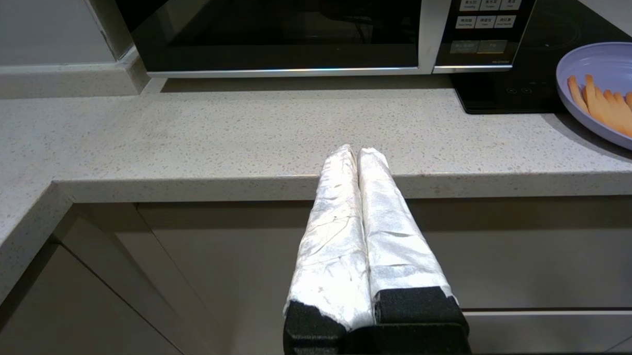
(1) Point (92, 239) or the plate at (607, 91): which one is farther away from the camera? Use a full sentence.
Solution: Comparing how far point (92, 239) and the plate at (607, 91) are from the camera, the farther is point (92, 239).
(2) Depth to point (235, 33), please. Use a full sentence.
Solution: From the lens, point (235, 33) is about 0.419 metres away.
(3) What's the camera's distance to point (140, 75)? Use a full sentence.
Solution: The distance from the camera to point (140, 75) is 0.499 metres.
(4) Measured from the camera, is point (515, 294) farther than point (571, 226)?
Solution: yes
